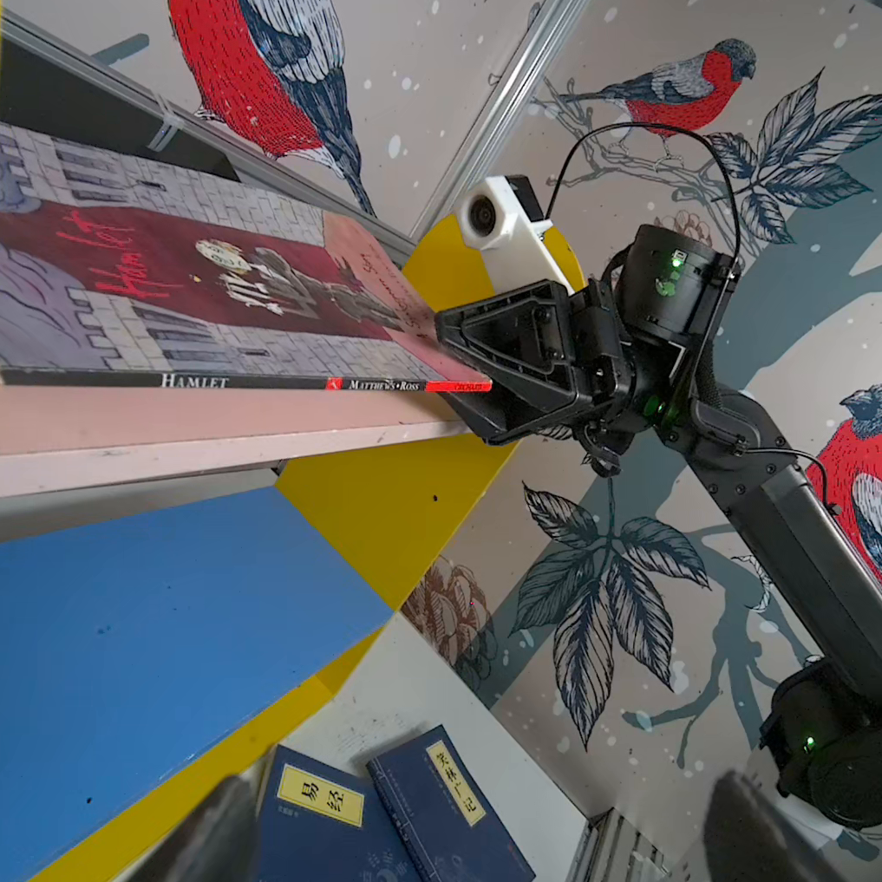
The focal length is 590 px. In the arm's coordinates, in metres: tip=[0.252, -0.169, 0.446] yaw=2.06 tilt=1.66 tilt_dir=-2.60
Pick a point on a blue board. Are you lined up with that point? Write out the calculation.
Blue board: at (39, 670)
Going straight down, the gripper lands: below the picture
Offset right in the picture: about -0.139 m
Offset up in the picture: about 0.235 m
Picture right, in the arm's axes = (cos(yaw), sin(yaw)) = (cos(2.06), sin(2.06)) = (-0.470, 0.883)
Picture up, in the arm's axes = (-sin(yaw), cos(yaw)) = (-0.883, -0.470)
Move = offset right * picture right + offset up * picture up = -0.139 * (-0.470, 0.883) + 0.235 * (-0.883, -0.470) = (-0.142, -0.233) m
Target = tip + move = (0.252, -0.169) + (-0.142, -0.233) = (0.110, -0.402) m
Distance to move = sqrt((-0.142)^2 + (-0.233)^2) = 0.273 m
Lined up (within 0.02 m)? 0.273 >= 0.02, so no
